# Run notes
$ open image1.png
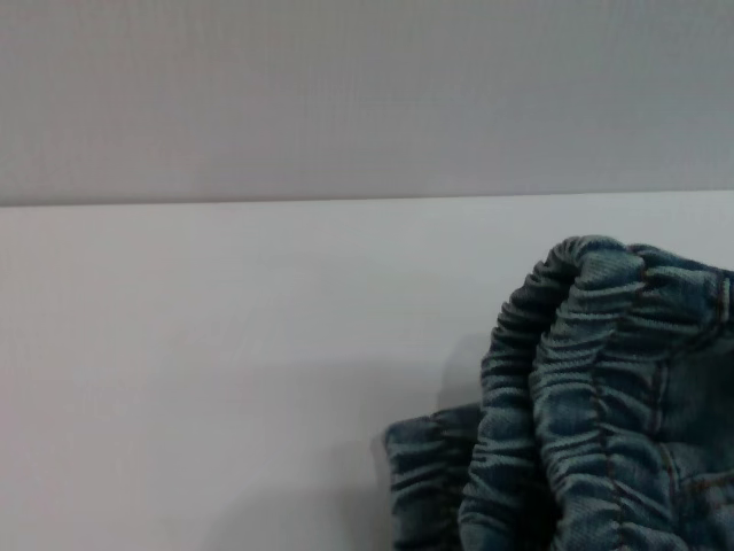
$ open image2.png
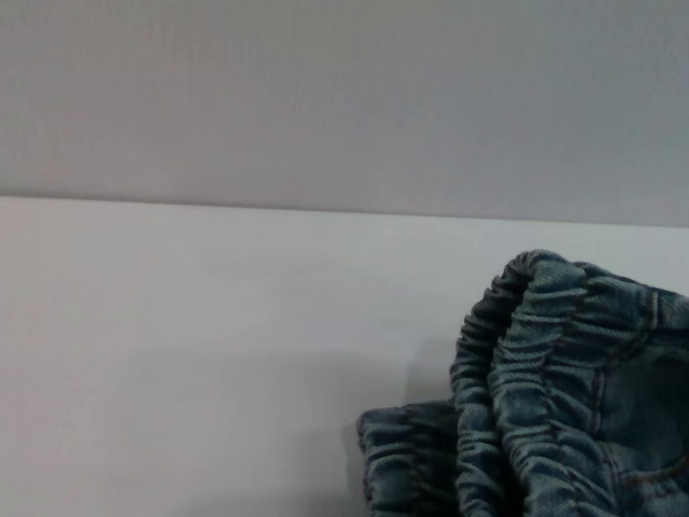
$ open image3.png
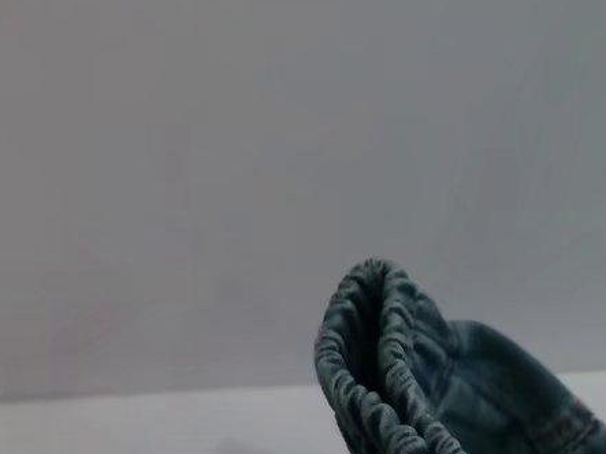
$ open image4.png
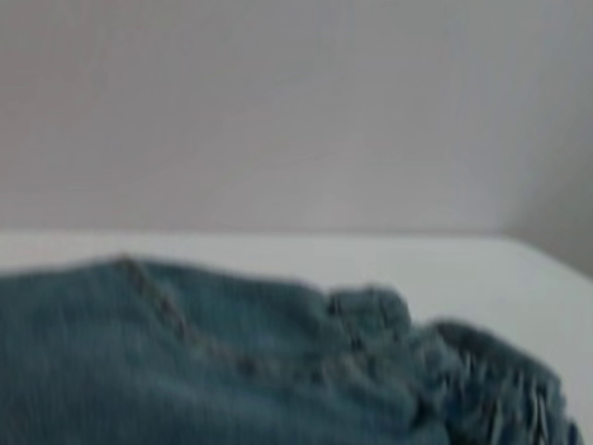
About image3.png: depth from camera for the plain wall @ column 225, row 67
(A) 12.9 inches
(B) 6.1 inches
A
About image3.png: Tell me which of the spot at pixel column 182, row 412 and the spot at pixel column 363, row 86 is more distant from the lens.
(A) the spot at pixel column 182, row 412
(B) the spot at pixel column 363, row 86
A
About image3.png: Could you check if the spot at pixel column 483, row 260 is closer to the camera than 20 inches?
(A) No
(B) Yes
B
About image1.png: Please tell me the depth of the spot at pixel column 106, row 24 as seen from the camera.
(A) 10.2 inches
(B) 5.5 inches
A
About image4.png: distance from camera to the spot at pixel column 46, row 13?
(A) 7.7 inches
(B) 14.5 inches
B
